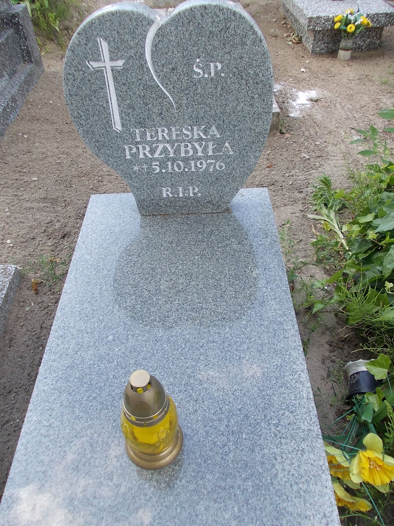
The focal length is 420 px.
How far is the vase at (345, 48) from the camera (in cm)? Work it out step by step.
Endpoints: (347, 37), (342, 60)
Physical span ≈ 15.1 cm
Span in the image = sqrt((347 - 342)^2 + (60 - 37)^2) = 24 px
Distance from the camera = focal length * physical span / span in the image = 420 * 15.1 / 24 = 264.2 cm
